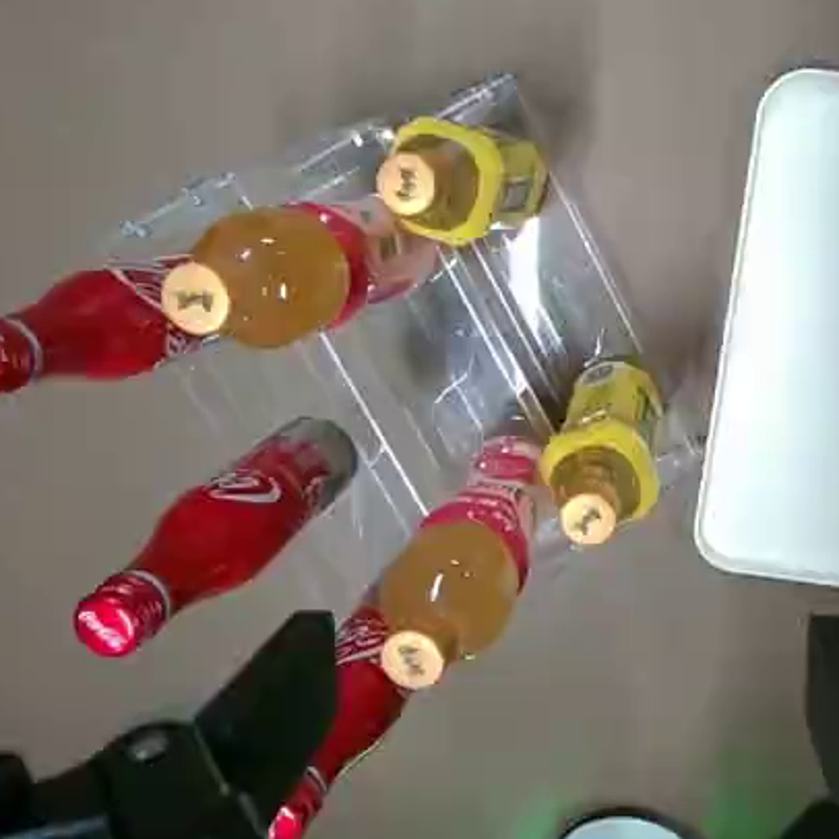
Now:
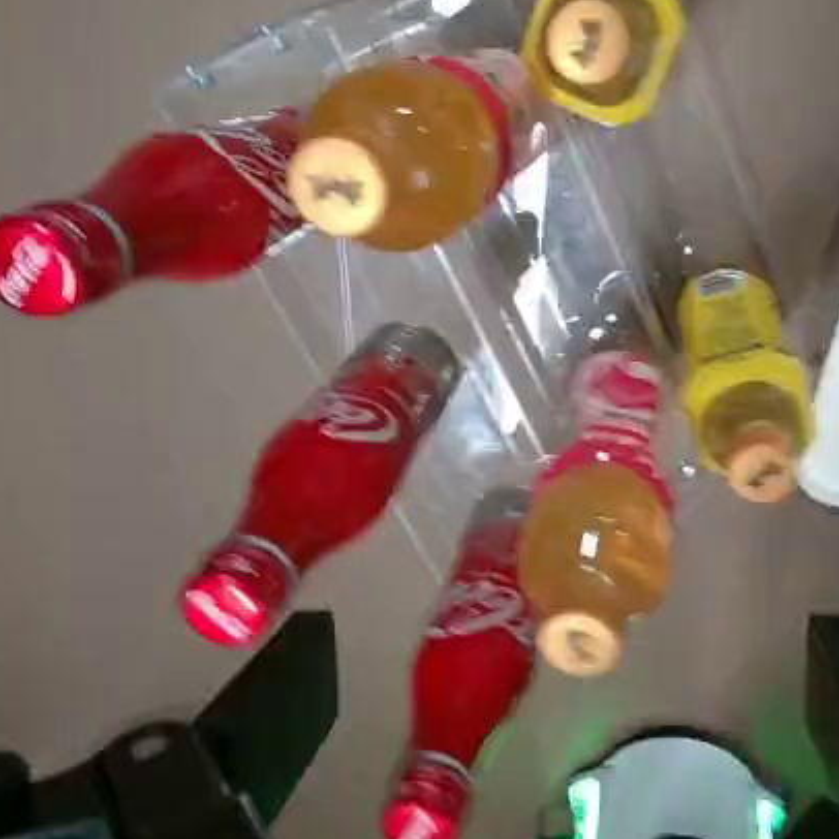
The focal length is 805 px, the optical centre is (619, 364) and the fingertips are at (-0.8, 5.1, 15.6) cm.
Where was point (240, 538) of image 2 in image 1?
[132, 572]
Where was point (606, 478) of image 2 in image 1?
[463, 531]
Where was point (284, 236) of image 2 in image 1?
[186, 346]
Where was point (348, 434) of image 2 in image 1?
[231, 496]
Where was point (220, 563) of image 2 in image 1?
[109, 588]
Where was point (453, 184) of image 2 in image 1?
[305, 295]
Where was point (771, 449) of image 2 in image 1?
[595, 498]
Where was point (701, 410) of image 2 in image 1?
[551, 473]
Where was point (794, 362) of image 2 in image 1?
[631, 429]
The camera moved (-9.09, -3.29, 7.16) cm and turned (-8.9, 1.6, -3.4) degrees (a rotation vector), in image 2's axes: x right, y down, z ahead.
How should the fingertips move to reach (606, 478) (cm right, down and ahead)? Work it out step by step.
Same point in image 1: (463, 531)
Lens distortion: small
With the camera's turn undone = (463, 531) rotated by (8.9, -1.6, 3.4) degrees = (437, 394)
Disparity in x = 437 - 606 = -169 px
Pixels from centre = 437 - 619 = -182 px
Depth = (focal length · move right - pixels from centre · move ahead) / disparity = (805 · (-9.09) - (-182) · 7.16) / (-169) = (-7317.45 - (-1303.12)) / (-169) = -6014.33 / (-169) = 35.6 cm
Right of the camera = (x - centre x) · depth / focal length = (606 - 619) · 35.6 / 805 = -0.6 cm
Down from the camera = (y - centre y) · depth / focal length = (478 - 364) · 35.6 / 805 = 5.0 cm
Offset = (right, down, depth) - fingertips = (-0.6, 5.0, 35.6) - (-0.8, 5.1, 15.6) = (0.2, -0.1, 20.0) cm
Between the fingers? no
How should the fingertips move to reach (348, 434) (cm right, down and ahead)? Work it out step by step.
Same point in image 1: (231, 496)
Lens distortion: small
With the camera's turn undone = (231, 496) rotated by (8.9, -1.6, 3.4) degrees = (204, 347)
Disparity in x = 204 - 348 = -144 px
Pixels from centre = 204 - 619 = -415 px
Depth = (focal length · move right - pixels from centre · move ahead) / disparity = (805 · (-9.09) - (-415) · 7.16) / (-144) = (-7317.45 - (-2971.4)) / (-144) = -4346.05 / (-144) = 30.2 cm
Right of the camera = (x - centre x) · depth / focal length = (348 - 619) · 30.2 / 805 = -10.2 cm
Down from the camera = (y - centre y) · depth / focal length = (434 - 364) · 30.2 / 805 = 2.6 cm
Offset = (right, down, depth) - fingertips = (-10.2, 2.6, 30.2) - (-0.8, 5.1, 15.6) = (-9.4, -2.5, 14.6) cm
Between the fingers? no
